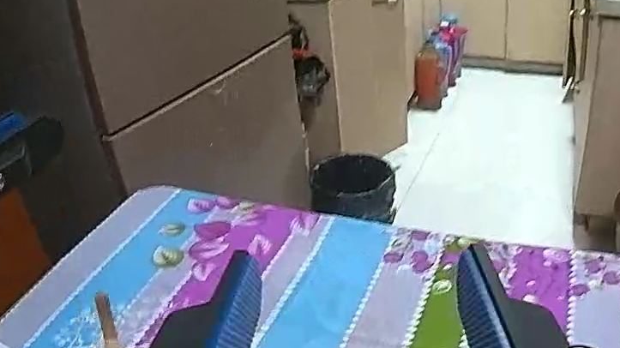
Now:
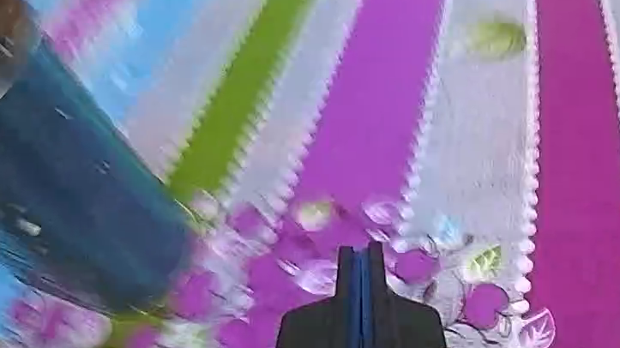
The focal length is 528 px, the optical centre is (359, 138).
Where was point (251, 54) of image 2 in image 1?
out of view
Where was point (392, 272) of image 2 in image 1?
out of view
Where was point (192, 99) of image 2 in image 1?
out of view
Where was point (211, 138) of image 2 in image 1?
out of view
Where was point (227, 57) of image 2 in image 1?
out of view
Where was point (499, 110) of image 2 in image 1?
out of view
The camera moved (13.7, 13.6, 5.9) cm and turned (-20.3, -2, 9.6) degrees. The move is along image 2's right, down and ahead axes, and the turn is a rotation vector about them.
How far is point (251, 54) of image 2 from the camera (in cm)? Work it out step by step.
Same point in image 1: out of view, so can't triangulate
Estimated depth: about 34.0 cm
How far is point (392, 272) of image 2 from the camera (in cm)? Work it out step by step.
Same point in image 1: out of view, so can't triangulate
Estimated depth: about 21.9 cm
